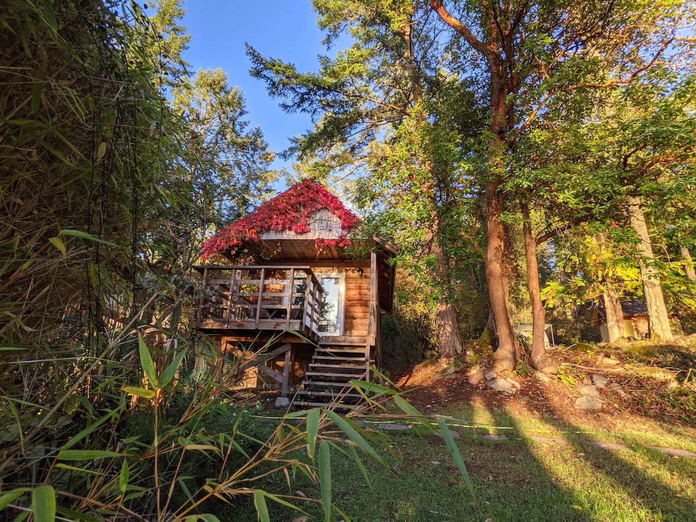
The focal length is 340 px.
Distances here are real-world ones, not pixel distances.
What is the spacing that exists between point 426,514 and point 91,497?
2.80 meters

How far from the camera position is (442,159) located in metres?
7.50

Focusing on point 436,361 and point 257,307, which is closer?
point 257,307

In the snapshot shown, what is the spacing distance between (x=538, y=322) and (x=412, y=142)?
5134 millimetres

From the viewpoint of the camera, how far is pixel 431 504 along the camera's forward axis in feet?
9.59

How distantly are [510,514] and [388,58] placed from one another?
46.0ft

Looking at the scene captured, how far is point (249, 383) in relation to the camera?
31.2ft

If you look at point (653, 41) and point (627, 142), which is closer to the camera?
point (627, 142)

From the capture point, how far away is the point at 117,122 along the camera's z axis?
1.10 m

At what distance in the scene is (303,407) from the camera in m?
6.96

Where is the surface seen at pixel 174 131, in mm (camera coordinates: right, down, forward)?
(-687, -512, 1337)

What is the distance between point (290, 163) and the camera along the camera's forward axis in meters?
26.3

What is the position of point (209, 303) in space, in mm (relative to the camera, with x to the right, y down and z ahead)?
(-3265, 988, 7922)

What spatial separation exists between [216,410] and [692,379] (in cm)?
831

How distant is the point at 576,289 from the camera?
8.38m

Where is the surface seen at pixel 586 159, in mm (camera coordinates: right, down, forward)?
(4896, -2081, 6930)

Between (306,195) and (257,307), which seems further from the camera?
(306,195)

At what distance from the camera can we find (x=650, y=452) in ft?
13.6

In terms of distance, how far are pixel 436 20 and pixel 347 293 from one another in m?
9.26

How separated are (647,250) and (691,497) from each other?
30.5 feet

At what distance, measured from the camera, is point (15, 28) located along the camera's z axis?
870 mm

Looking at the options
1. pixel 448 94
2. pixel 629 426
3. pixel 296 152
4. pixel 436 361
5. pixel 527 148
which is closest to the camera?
pixel 629 426

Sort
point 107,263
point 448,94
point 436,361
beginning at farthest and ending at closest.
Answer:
point 436,361
point 448,94
point 107,263
